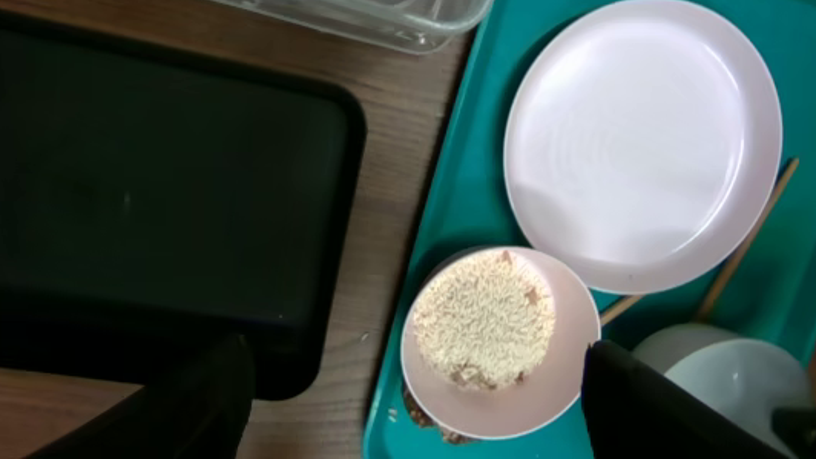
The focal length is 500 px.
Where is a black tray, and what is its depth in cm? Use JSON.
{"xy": [144, 166], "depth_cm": 29.3}
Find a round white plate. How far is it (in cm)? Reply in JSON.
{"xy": [641, 141], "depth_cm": 32.8}
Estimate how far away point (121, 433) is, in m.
0.058
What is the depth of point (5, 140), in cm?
28.1
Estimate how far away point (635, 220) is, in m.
0.336
